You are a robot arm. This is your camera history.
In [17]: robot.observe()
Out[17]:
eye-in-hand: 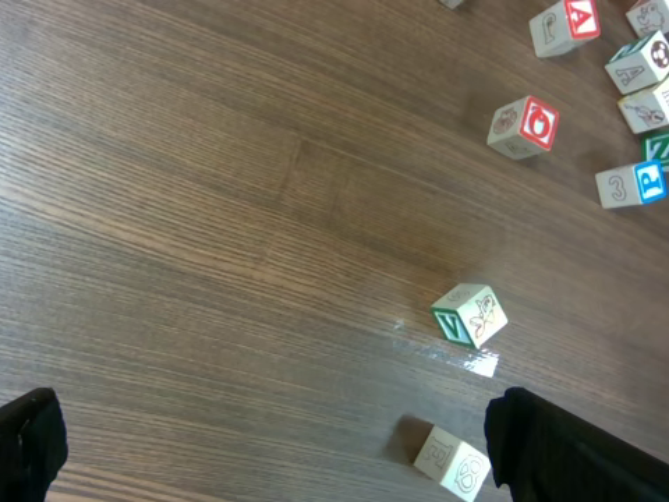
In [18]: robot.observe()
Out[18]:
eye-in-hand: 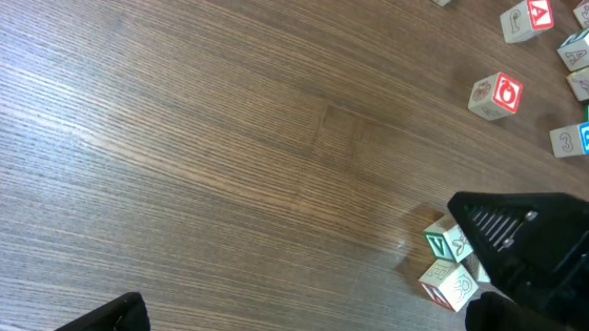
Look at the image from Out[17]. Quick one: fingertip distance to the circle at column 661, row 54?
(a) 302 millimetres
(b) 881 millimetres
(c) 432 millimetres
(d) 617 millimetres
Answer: c
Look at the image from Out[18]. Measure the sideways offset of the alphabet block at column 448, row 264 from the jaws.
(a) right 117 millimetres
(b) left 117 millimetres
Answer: a
